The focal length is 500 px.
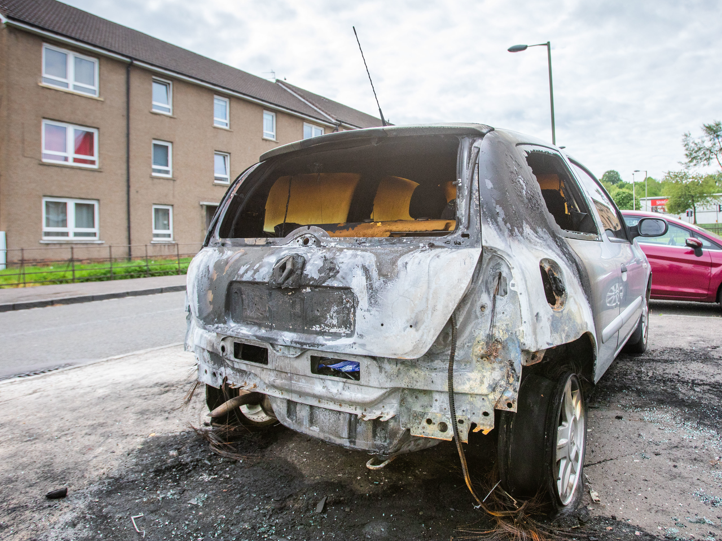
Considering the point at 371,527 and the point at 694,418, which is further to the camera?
the point at 694,418

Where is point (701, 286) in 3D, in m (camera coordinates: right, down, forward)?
(5.09, 0.23, 7.06)

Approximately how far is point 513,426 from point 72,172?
20546mm

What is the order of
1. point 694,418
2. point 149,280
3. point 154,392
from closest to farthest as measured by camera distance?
1. point 694,418
2. point 154,392
3. point 149,280

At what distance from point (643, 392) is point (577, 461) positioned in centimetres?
174

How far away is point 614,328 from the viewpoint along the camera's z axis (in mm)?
2933

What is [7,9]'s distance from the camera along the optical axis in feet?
58.6

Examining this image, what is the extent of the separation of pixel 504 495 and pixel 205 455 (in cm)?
169

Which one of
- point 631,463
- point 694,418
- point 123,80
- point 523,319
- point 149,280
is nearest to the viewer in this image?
point 523,319

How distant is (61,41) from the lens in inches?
735

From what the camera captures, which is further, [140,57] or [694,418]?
[140,57]

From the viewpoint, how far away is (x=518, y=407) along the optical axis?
79.4 inches

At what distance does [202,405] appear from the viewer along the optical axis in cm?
372

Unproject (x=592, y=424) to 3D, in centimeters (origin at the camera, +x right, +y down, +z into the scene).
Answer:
(149, 99, 313)

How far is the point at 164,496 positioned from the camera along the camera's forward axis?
2.51m

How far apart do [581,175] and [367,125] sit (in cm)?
3759

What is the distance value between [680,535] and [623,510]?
9.7 inches

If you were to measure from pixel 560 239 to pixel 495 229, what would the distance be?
548mm

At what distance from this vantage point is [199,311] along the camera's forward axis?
8.71ft

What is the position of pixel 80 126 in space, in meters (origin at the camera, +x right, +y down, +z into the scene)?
(-10.27, -5.35, 19.32)

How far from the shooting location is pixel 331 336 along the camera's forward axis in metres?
2.06

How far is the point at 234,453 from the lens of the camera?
2918 millimetres
